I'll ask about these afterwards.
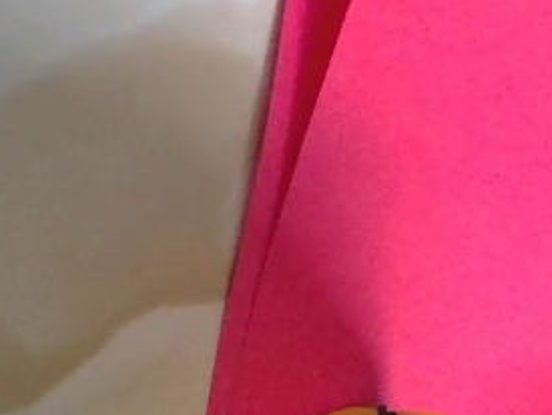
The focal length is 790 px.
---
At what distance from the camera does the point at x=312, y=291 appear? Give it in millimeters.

approx. 83 mm

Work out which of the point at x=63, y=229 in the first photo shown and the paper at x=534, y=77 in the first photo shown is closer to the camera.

the point at x=63, y=229 in the first photo shown

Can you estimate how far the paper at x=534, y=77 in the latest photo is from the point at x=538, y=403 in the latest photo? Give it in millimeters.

approx. 56 mm

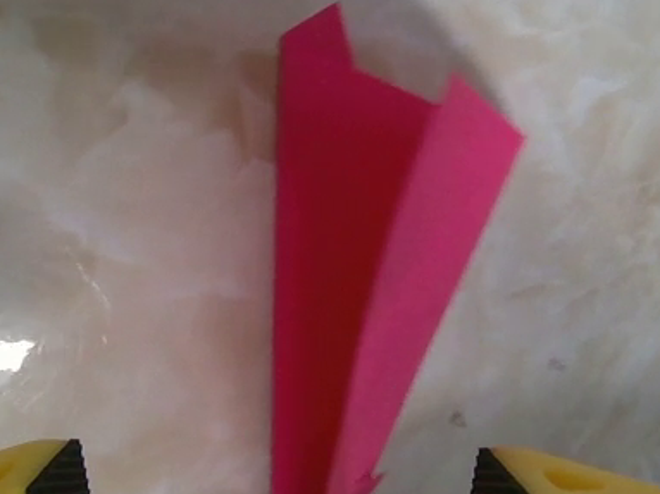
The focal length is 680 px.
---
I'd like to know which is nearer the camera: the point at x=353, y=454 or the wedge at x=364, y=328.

the wedge at x=364, y=328

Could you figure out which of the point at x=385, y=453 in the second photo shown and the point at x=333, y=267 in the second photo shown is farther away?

the point at x=385, y=453 in the second photo shown

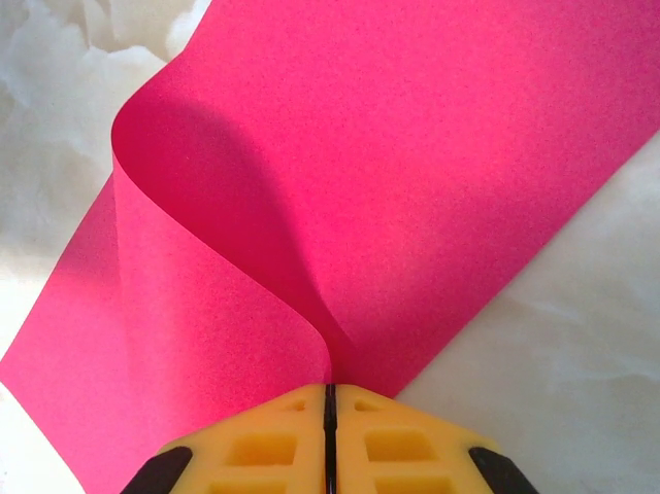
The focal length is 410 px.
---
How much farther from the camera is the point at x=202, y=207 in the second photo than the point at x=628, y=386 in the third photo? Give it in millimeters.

52 mm

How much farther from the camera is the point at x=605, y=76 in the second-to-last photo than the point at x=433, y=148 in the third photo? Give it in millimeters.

115 mm

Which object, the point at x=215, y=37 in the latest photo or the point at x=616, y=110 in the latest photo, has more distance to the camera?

the point at x=215, y=37 in the latest photo

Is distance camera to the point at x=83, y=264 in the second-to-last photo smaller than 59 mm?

no

